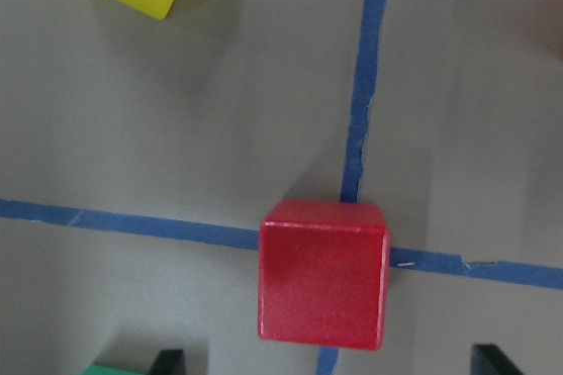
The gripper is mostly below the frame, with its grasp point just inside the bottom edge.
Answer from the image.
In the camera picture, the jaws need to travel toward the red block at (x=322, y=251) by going up.
